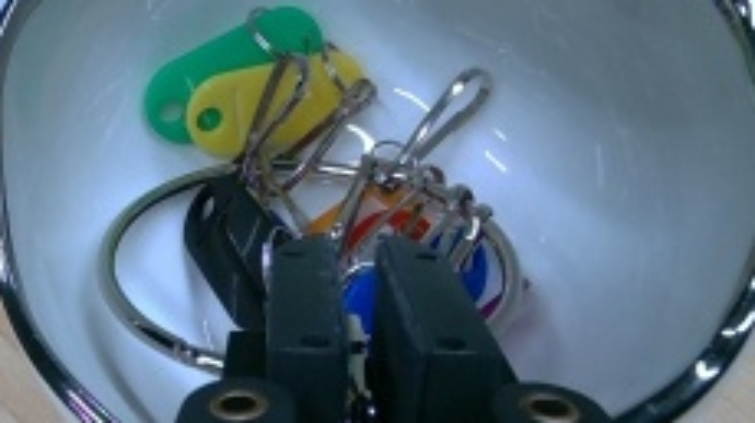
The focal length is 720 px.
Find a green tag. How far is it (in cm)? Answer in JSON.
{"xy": [277, 31], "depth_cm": 17.1}
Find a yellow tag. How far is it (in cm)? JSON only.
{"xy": [224, 100], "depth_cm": 17.3}
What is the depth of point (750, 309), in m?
0.09
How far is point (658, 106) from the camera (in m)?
0.13
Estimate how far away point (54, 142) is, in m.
0.14
